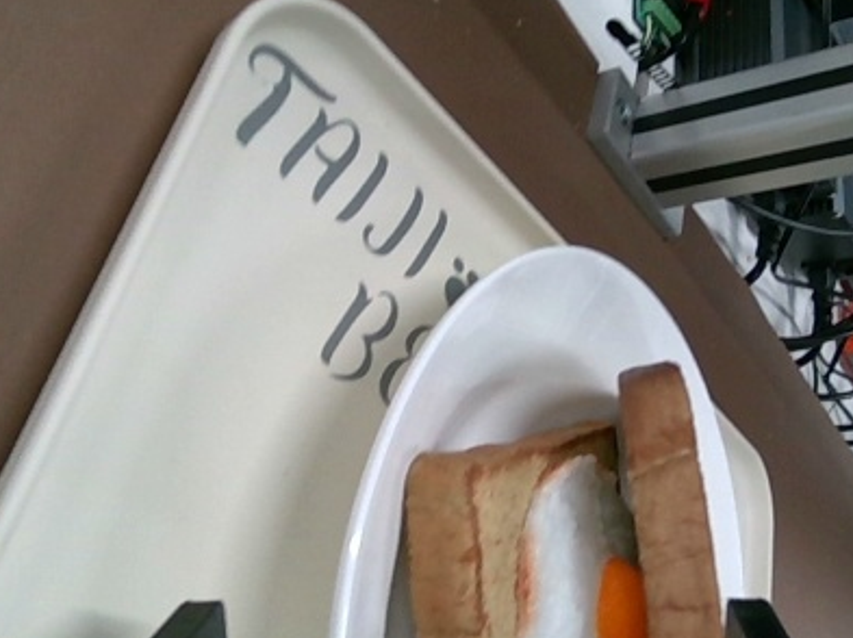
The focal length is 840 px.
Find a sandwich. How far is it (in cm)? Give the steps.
Pixel: (565, 602)
Opposite edges: (416, 617), (715, 582)
Apparent size = √((715 - 416)² + (617 - 582)²) = 301 px
Actual size ≈ 7.4 cm
Distance from the camera = focal length · actual size / apparent size = 840 · 7.4 / 301 = 20.7 cm
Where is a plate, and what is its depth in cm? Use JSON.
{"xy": [528, 354], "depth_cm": 26.5}
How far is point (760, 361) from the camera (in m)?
0.520
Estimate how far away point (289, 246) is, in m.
0.207
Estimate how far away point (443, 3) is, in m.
0.282
